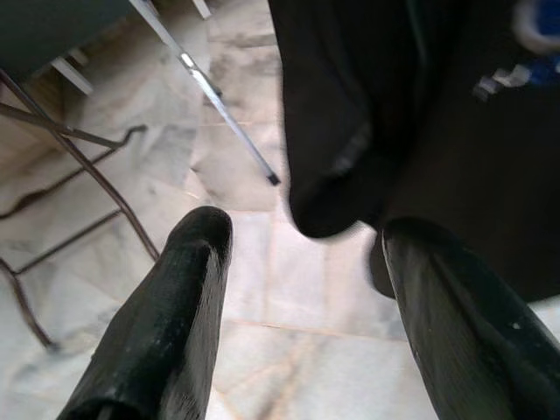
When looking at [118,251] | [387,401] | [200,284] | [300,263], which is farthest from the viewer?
[118,251]

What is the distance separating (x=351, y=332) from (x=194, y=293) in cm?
74.2

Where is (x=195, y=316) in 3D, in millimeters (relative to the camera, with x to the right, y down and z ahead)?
(-15, 18, 61)

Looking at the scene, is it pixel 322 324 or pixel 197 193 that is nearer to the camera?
pixel 322 324

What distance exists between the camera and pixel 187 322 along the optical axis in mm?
58

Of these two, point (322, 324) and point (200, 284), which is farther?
point (322, 324)

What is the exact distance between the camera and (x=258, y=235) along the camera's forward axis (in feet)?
2.945

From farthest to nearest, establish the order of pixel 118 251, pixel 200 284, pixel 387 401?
1. pixel 118 251
2. pixel 387 401
3. pixel 200 284

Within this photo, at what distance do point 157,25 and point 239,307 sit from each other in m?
0.630

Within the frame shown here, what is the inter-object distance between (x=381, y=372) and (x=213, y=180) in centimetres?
65.0

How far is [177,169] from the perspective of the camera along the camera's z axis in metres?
1.088

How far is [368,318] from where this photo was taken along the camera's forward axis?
747 mm

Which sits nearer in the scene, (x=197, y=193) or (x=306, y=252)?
(x=306, y=252)

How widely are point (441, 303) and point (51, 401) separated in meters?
1.109

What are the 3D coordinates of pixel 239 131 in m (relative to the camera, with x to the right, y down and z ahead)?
(-0.108, -0.194, 0.881)

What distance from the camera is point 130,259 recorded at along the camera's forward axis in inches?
38.70

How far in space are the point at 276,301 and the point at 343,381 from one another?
0.217 metres

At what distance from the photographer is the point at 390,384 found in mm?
677

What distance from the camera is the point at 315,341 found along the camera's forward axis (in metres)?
0.752

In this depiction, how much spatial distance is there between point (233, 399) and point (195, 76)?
71.6 centimetres

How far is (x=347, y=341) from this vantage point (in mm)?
740

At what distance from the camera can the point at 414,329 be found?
84 millimetres

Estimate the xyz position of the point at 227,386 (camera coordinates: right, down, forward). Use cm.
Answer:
(-11.9, 38.1, 76.4)
